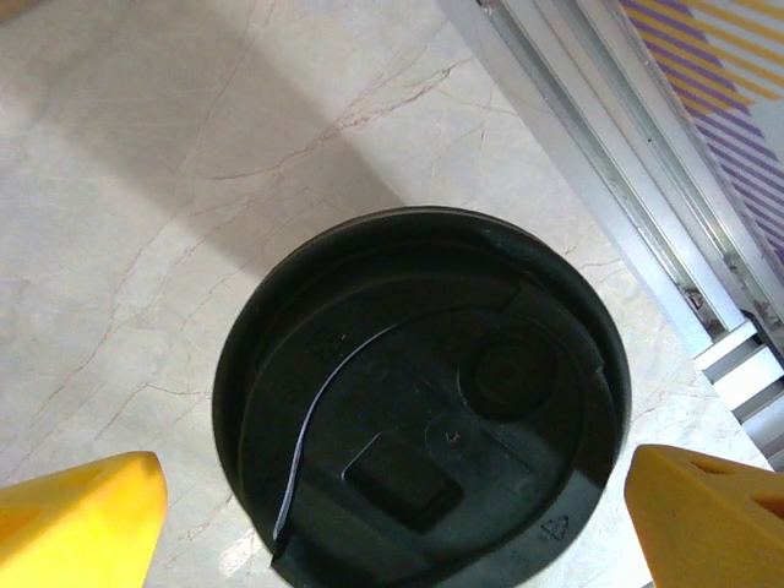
Which direction along each gripper axis, and how far, to get the fingertips on the round lid?
Answer: Right 5 mm; up 15 mm; forward 3 mm
